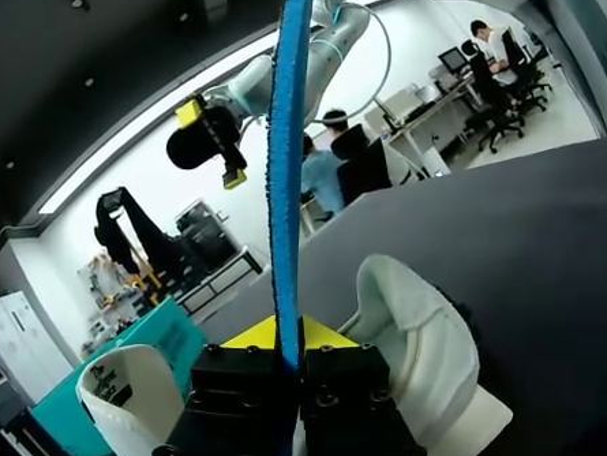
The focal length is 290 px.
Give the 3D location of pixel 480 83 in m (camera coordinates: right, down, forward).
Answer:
(1.833, -1.417, 2.260)

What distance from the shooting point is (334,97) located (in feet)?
11.046

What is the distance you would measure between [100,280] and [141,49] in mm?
2819

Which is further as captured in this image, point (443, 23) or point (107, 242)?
point (443, 23)

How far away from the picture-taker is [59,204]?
8.139 ft

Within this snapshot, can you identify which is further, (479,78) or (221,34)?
(221,34)

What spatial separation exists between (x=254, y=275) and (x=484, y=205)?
9.954 ft

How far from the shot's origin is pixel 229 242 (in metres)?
2.719

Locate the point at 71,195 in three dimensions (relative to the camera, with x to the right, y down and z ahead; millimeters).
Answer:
(-2933, -349, 2773)

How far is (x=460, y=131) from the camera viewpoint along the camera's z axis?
3473 mm

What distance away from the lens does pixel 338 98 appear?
3374 millimetres

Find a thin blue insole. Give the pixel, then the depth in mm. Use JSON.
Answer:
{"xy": [291, 120], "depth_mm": 70}

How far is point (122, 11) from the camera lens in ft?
6.013

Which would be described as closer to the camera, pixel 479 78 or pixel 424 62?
pixel 479 78

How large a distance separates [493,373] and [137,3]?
341.4 cm

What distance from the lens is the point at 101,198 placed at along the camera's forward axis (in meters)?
1.929

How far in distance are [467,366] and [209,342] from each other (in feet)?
2.037

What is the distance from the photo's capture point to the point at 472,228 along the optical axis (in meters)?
0.312
